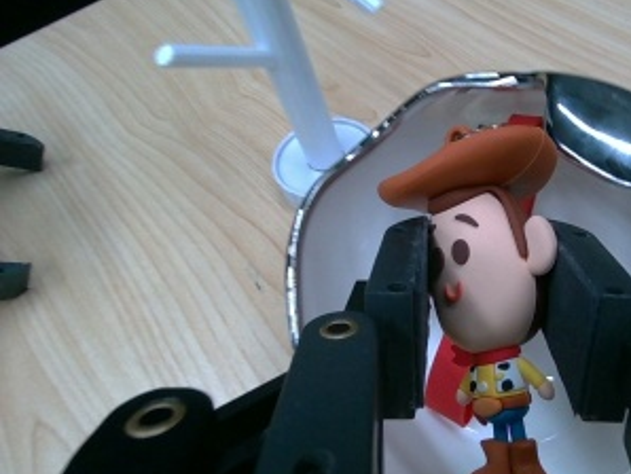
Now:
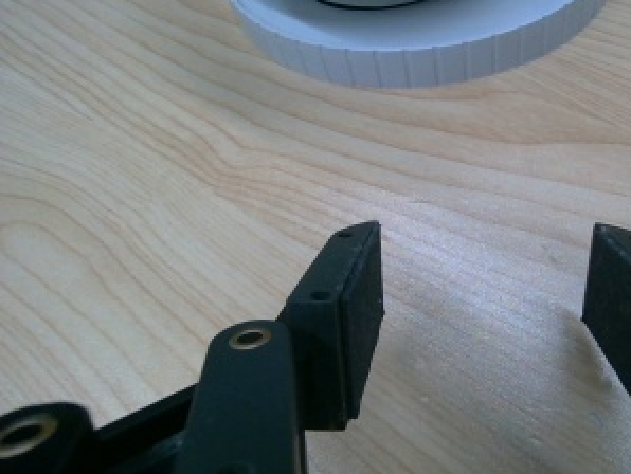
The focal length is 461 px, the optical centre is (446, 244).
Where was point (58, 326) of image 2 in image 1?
out of view
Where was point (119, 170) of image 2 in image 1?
out of view
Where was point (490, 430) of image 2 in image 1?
out of view
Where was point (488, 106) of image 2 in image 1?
out of view
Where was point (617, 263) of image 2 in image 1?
on the gripper
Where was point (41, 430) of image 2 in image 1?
on the gripper
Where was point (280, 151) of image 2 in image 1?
out of view
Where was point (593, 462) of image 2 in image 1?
out of view
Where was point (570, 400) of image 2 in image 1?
out of view
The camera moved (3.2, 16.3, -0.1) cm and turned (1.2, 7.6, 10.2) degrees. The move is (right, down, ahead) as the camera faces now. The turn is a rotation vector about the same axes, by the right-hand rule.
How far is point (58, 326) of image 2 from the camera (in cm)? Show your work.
In image 1: out of view, so can't triangulate
Depth: about 12.3 cm
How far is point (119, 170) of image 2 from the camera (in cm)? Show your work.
In image 1: out of view, so can't triangulate
Depth: about 15.2 cm
